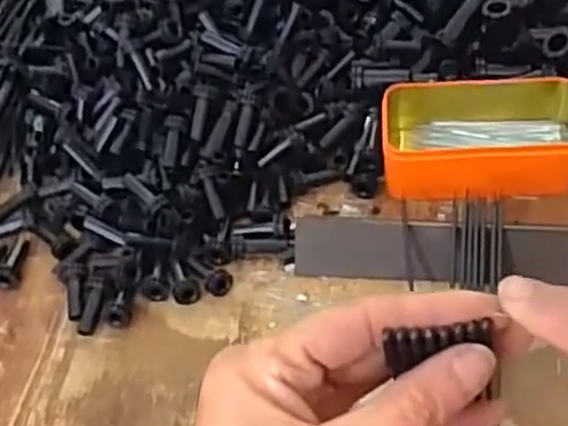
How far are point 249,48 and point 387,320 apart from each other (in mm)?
396

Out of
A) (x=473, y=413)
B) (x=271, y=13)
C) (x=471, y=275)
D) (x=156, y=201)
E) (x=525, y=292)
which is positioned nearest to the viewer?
(x=525, y=292)

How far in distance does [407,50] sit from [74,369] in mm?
335

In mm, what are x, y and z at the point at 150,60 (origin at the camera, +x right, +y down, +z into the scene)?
(-93, -110, 594)

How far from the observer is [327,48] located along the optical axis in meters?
0.61

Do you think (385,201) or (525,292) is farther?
(385,201)

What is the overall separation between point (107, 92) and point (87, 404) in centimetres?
23.3

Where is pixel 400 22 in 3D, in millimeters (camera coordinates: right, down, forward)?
(94, -152, 619)

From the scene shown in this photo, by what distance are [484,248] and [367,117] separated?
15.2 centimetres

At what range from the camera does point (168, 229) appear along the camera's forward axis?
0.54 meters

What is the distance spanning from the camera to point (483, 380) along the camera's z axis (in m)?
0.23

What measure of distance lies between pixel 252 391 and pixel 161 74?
15.69 inches

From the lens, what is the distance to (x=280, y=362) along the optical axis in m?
0.23

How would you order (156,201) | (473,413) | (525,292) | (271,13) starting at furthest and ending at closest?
(271,13)
(156,201)
(473,413)
(525,292)

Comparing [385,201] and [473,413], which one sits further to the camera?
[385,201]

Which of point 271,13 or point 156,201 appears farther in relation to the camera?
point 271,13

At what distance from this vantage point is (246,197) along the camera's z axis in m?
0.57

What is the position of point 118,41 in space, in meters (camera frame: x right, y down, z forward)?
(-0.118, -0.125, 0.610)

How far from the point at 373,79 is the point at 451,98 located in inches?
2.43

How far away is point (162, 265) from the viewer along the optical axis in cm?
53.6

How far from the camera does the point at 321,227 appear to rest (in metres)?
0.53

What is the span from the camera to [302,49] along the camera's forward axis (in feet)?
2.02

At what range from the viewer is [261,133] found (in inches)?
22.48
